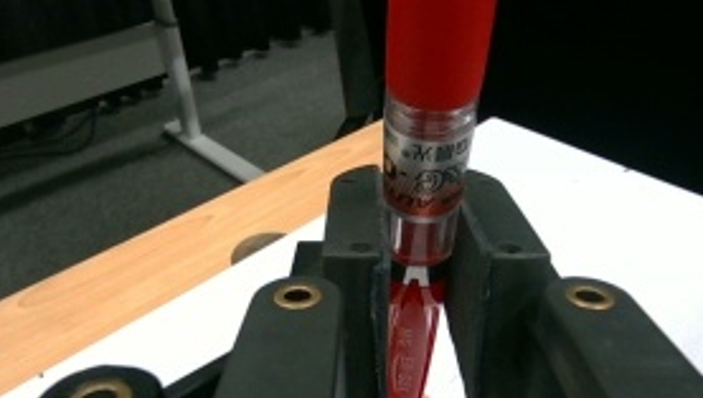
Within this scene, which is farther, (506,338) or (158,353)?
(158,353)

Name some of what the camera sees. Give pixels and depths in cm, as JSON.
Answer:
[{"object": "red pen", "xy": [440, 11], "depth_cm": 7.3}]

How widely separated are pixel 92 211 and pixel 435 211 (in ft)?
5.39

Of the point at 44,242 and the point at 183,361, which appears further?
the point at 44,242

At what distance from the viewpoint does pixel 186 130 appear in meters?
1.80

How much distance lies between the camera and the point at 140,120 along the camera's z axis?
2.02 metres

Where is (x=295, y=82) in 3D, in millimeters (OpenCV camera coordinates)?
(-220, -463, 2253)

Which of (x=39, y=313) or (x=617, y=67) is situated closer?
(x=39, y=313)

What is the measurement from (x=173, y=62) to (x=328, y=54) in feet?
3.12

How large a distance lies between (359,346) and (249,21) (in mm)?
2445

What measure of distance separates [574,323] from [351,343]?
0.106 ft

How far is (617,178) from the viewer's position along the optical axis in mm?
410

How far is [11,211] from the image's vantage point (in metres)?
1.58

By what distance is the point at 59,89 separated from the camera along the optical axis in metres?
1.54

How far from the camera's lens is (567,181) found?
1.347 feet

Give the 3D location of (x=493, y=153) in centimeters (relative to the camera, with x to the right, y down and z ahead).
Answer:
(11.6, -3.7, 44.7)

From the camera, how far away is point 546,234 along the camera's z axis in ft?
1.17

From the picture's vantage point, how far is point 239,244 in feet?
1.28
